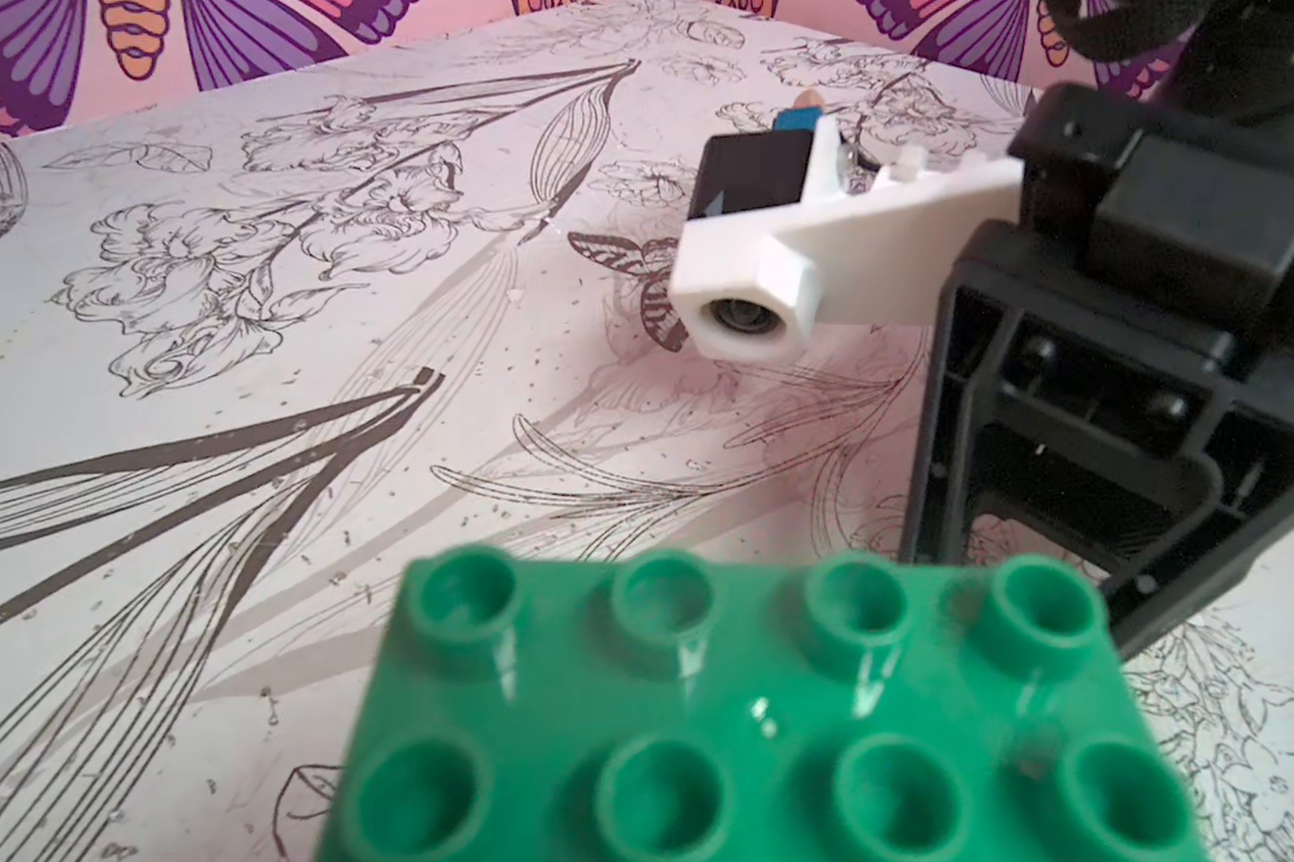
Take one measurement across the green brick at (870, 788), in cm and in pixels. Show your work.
Physical size ≈ 6.0 cm
Endpoints: (337, 796), (1182, 784)
Size in pixels = √((1182 - 337)² + (796 - 784)²) = 845 px
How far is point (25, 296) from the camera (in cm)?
26.0
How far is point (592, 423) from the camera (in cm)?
23.6
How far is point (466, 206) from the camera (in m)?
0.331
